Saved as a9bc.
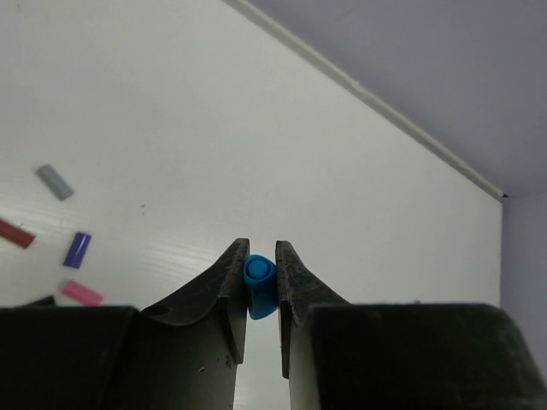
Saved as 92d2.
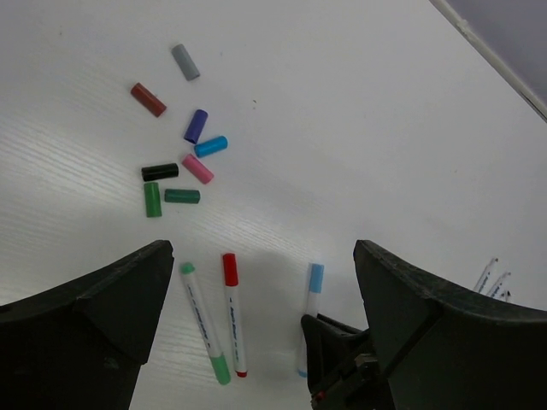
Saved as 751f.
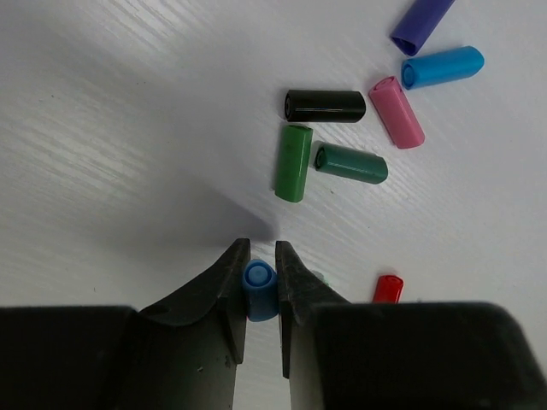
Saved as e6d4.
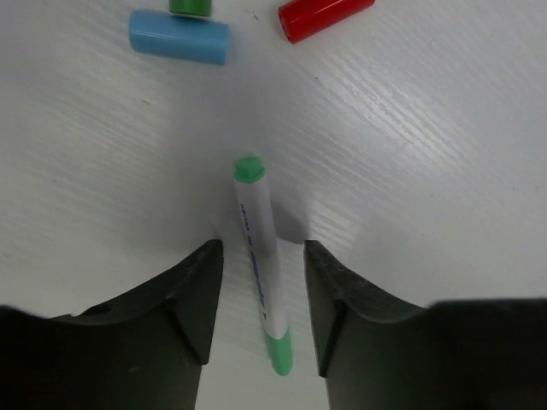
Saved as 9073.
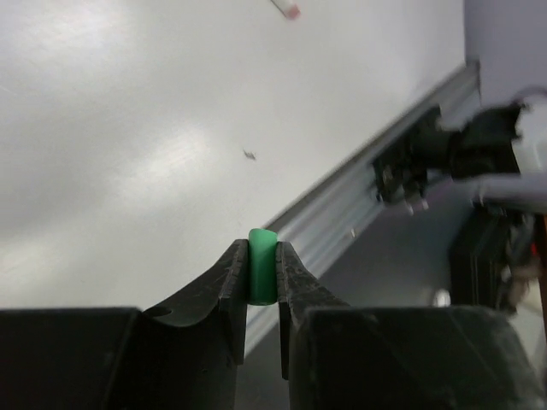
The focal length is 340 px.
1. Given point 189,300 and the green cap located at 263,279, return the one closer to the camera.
point 189,300
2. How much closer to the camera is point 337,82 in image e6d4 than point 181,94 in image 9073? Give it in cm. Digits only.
12.3
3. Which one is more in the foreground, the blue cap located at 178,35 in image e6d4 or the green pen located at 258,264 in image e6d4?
blue cap
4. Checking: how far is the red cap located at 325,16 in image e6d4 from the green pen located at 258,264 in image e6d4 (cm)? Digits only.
10.0
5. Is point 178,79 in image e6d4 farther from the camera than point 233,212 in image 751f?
No.
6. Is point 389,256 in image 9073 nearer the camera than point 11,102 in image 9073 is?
No.
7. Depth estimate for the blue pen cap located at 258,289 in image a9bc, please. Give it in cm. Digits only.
13.0
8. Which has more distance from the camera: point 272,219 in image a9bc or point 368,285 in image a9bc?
point 368,285 in image a9bc
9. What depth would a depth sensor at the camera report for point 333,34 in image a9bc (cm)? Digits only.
44.8
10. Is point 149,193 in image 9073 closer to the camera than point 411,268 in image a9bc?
Yes.
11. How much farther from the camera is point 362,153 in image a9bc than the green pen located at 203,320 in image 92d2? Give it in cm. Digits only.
20.5
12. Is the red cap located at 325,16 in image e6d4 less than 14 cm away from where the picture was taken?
Yes.
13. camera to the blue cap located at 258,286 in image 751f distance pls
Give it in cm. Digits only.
11.3
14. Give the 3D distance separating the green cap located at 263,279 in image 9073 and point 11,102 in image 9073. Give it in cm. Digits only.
17.1
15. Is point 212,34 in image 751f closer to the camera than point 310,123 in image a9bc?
Yes.
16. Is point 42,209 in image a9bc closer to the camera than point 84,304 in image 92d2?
No.
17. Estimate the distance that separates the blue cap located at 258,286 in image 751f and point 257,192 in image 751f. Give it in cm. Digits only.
4.6
